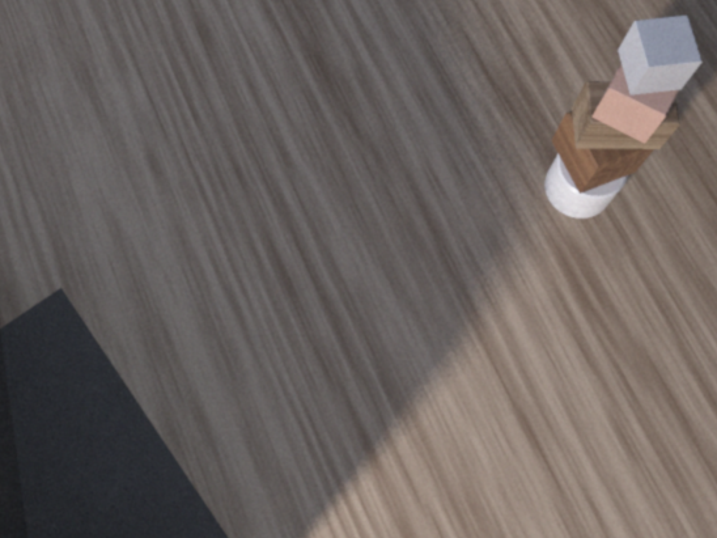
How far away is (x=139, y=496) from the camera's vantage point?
47.1 centimetres

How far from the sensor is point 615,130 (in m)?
0.43

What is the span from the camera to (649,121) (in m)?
0.40

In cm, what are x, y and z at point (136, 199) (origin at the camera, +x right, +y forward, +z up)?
(-14.8, 52.6, 4.7)

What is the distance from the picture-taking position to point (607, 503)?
47.0cm

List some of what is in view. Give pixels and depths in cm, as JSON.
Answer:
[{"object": "cube", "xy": [658, 55], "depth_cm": 36.8}]

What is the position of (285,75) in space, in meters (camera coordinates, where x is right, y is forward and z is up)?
(-0.052, 0.553, 0.138)

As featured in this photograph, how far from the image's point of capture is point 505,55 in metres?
0.56

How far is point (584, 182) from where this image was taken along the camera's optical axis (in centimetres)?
47.3

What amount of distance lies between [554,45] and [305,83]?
18.2cm

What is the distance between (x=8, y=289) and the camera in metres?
0.51

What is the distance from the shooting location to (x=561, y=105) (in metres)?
0.55
